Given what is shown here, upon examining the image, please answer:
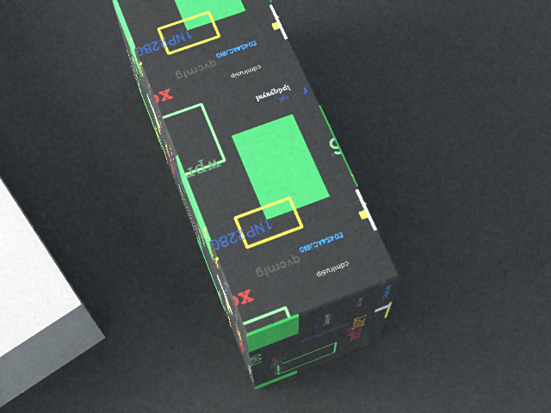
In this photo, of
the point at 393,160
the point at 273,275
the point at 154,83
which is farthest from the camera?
the point at 393,160

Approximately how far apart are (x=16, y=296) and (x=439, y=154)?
21.5 centimetres

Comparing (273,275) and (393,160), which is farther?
(393,160)

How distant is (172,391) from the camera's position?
424 millimetres

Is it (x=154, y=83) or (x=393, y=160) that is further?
(x=393, y=160)

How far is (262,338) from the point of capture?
0.347m

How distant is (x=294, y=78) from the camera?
37.5 centimetres

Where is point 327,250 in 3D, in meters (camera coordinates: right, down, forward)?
(0.019, 0.016, 0.347)

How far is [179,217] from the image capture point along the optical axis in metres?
0.456

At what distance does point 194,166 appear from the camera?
0.361 metres

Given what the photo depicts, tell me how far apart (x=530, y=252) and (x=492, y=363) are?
0.058 m

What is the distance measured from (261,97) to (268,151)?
0.079 feet

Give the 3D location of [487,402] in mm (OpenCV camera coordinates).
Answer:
(95, 88, 420)

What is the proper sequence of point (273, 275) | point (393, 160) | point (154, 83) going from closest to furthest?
1. point (273, 275)
2. point (154, 83)
3. point (393, 160)

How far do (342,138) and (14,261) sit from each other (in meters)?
0.170

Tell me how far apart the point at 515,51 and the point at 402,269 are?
0.136 metres

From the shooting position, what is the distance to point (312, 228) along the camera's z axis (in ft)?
1.149

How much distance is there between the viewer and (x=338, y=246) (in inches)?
13.68

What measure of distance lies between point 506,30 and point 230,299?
23.6 cm

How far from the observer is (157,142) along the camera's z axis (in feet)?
1.547

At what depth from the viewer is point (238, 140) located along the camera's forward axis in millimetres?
365

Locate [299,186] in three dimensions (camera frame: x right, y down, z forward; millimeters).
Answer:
(9, -8, 357)
